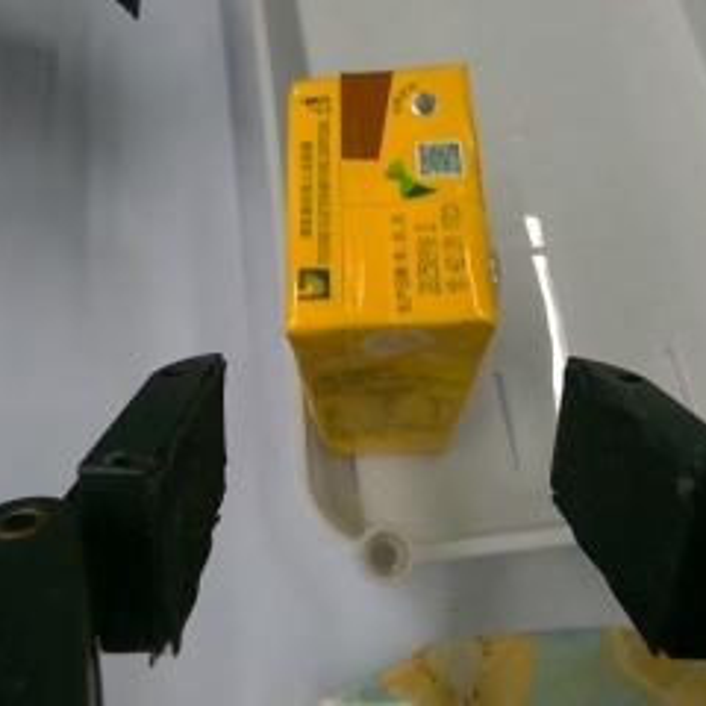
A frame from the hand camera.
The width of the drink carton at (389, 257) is 4.0 cm.
